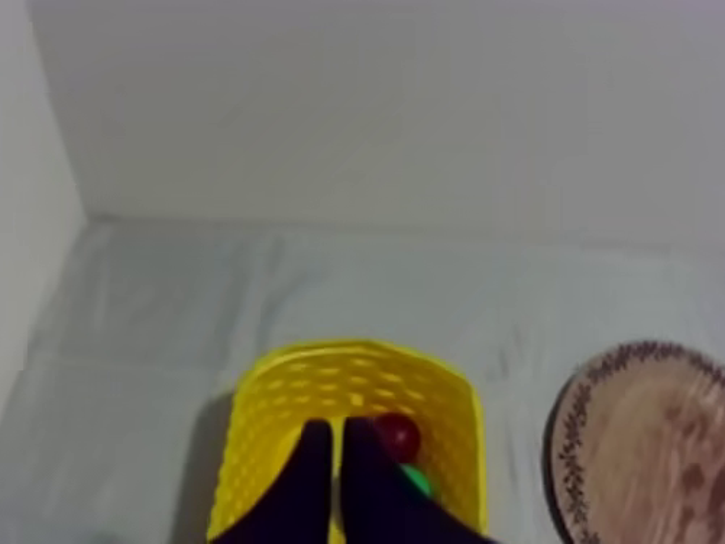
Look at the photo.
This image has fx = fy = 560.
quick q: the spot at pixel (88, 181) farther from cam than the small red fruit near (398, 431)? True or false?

true

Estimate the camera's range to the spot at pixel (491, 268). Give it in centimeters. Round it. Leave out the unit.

65

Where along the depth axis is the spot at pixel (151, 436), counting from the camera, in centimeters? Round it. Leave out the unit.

48

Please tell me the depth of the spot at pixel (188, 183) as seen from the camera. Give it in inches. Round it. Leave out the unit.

24

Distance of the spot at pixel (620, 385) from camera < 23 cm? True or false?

false

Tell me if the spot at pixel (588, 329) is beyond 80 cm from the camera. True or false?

false

